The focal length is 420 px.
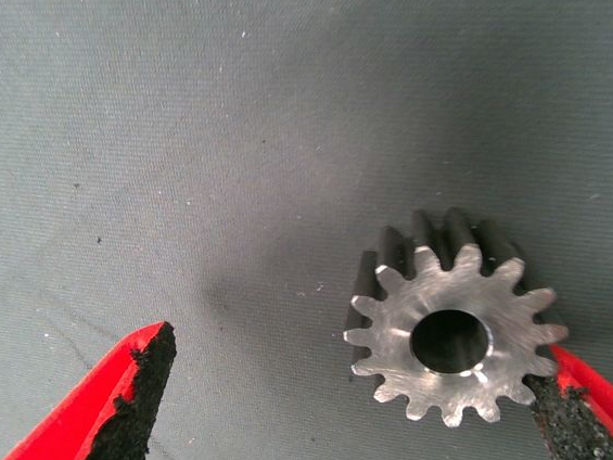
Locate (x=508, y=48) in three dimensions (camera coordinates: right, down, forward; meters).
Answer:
(0.039, -0.036, 0.083)

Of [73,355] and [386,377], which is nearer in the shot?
[386,377]

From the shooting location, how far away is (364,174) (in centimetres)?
9.7

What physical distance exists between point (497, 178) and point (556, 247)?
0.069 feet

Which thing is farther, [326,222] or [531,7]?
[326,222]

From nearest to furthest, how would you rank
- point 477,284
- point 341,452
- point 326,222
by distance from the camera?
1. point 477,284
2. point 326,222
3. point 341,452

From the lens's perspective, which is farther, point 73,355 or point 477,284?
point 73,355

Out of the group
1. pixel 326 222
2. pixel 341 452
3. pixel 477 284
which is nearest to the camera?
pixel 477 284

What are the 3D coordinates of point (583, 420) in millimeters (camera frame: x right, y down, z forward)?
(49, 33, 72)

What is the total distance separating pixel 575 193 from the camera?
0.089 m

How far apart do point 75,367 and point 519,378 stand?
0.132 meters

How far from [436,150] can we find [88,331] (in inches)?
4.53

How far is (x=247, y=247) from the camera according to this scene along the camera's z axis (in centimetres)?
10.9

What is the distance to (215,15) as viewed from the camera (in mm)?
92

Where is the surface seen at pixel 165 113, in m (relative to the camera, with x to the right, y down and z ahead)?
(-0.034, -0.028, 0.102)

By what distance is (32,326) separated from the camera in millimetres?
135

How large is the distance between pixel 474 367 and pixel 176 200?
0.264ft

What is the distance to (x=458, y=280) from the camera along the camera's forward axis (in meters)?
0.079

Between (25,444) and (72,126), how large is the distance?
0.077 m

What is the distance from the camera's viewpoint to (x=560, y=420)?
7.8 cm

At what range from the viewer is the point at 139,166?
10.8cm

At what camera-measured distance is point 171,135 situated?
0.103 metres
